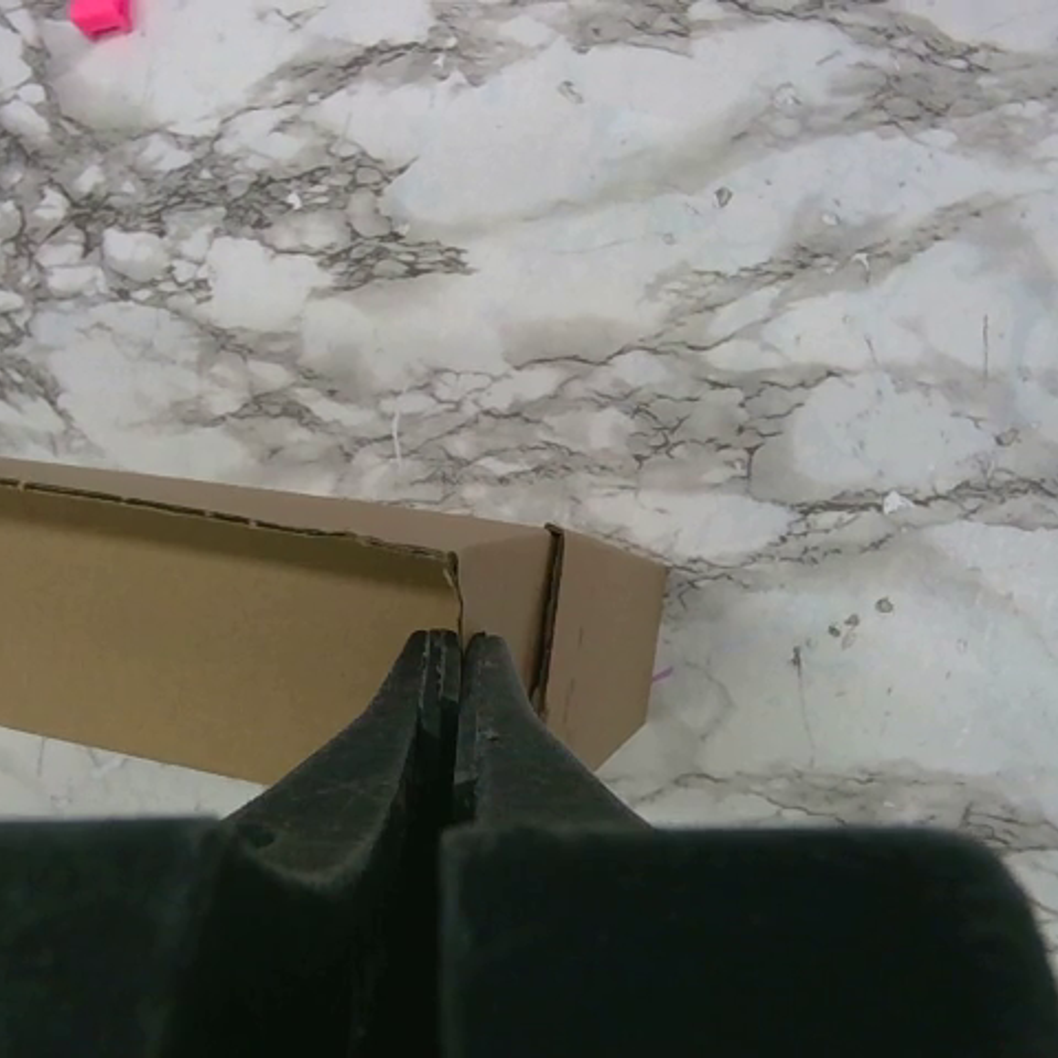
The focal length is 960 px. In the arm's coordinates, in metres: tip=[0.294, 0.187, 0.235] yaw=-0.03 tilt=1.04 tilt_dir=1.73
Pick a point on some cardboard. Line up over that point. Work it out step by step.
Cardboard: at (166, 618)
Where the gripper would land: (648, 660)
Gap right in the picture ≈ -0.080 m
Gap up in the picture ≈ 0.009 m
Picture right, in the arm's axes = (cos(yaw), sin(yaw)) = (cos(-0.03), sin(-0.03)) = (1.000, -0.030)
Picture up, in the arm's axes = (-sin(yaw), cos(yaw)) = (0.030, 1.000)
Move = gap right × picture right + gap up × picture up = -0.080 × (1.000, -0.030) + 0.009 × (0.030, 1.000) = (-0.080, 0.011) m
Goal = tip + move = (0.294, 0.187) + (-0.080, 0.011) = (0.214, 0.198) m
Distance to move = √((-0.080)² + 0.011²) = 0.081 m
Lined up before moving (within 0.02 m)? 0.081 ≥ 0.02, so no
